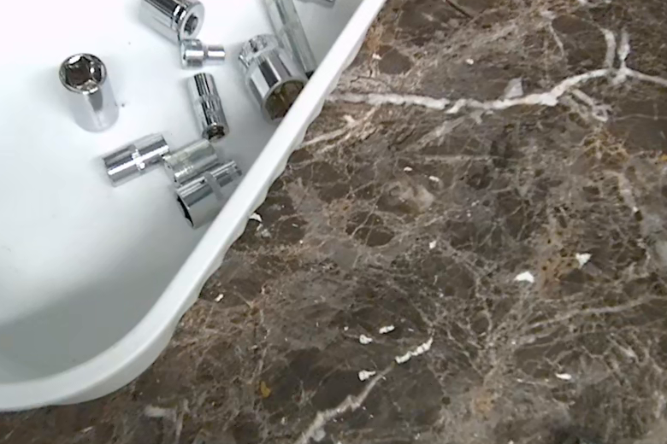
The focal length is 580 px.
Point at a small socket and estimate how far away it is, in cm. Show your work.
Position in the image: (198, 84)
Edges: (197, 74), (217, 140)
Size in pixels = √((217 - 197)² + (140 - 74)²) = 69 px
True size ≈ 2.9 cm
Distance = focal length · true size / size in pixels = 580 · 2.9 / 69 = 24.4 cm
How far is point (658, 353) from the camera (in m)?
0.24
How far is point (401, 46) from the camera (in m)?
0.28
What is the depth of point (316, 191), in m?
0.24
